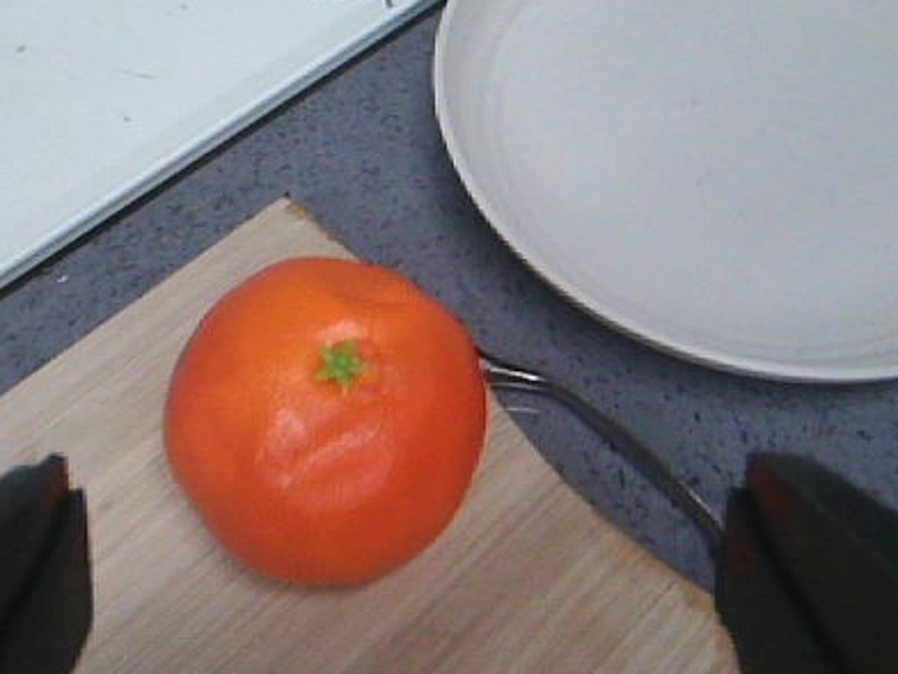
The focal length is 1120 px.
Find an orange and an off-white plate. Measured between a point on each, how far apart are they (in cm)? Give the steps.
Orange: pixel (324, 409), depth ≈ 23.0 cm
Off-white plate: pixel (761, 102), depth ≈ 35.1 cm
Difference in the image plane ≈ 15.1 cm
Depth difference = 35.1 − 23.0 = 12.1 cm
Straight-line distance = √(difference in the image plane² + depth difference²) = √(15.1² + 12.1²) = 19.3 cm
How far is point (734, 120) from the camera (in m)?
0.348
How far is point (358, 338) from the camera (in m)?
0.235
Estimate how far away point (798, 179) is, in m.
0.335
